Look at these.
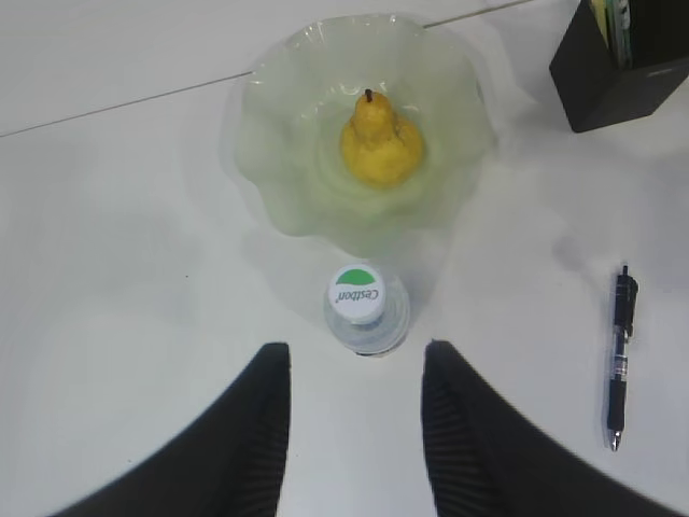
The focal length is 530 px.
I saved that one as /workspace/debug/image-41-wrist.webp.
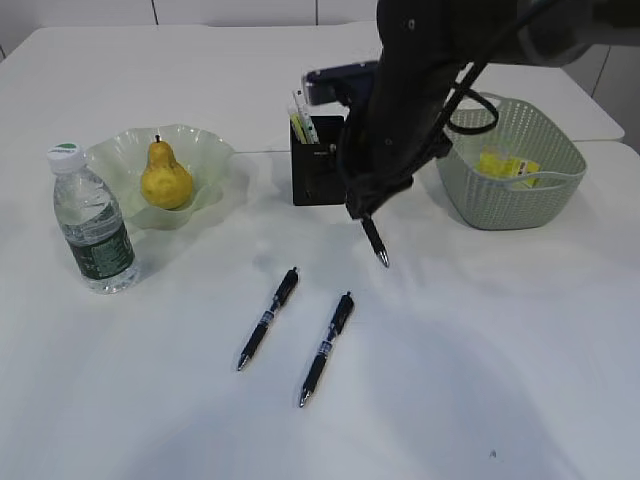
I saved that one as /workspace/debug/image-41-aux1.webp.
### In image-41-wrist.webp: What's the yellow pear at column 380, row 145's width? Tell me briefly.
I'd estimate 72 mm.

